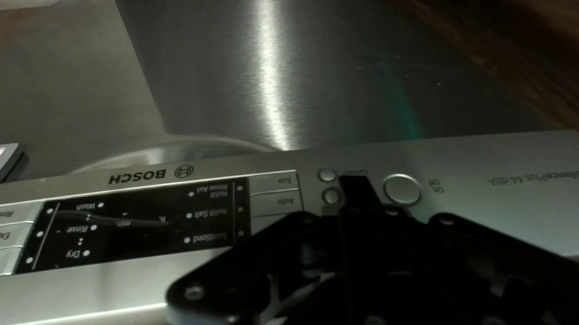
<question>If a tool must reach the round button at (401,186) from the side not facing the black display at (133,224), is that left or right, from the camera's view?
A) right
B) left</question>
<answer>A) right</answer>
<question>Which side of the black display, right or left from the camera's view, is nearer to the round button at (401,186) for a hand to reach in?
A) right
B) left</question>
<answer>A) right</answer>
